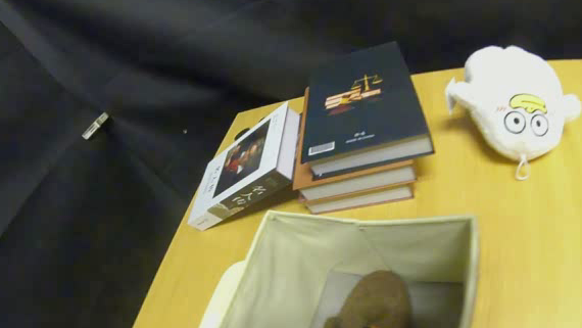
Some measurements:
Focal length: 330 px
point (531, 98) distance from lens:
0.340 m
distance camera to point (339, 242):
0.321 m
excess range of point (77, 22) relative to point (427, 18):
0.108 m
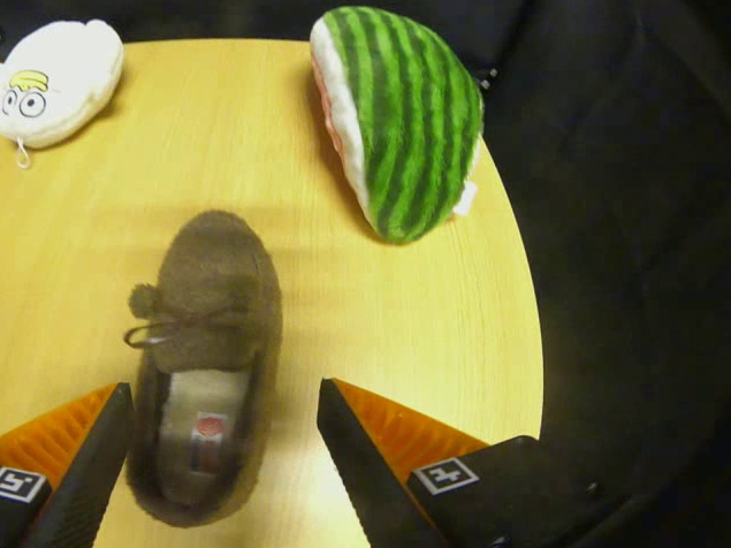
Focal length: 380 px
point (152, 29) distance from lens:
0.445 m
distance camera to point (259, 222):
0.312 m
